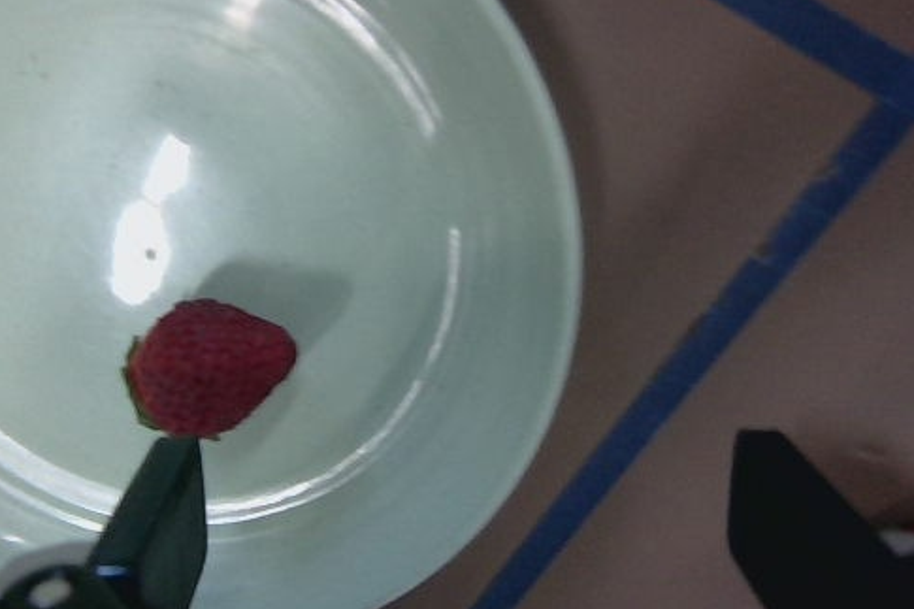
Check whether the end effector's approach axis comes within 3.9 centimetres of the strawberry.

No

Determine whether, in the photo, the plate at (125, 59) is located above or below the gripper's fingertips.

Above

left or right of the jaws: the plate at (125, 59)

Left

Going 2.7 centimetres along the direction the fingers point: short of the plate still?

Yes

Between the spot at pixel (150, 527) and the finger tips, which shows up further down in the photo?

The spot at pixel (150, 527)

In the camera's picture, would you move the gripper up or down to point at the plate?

Up

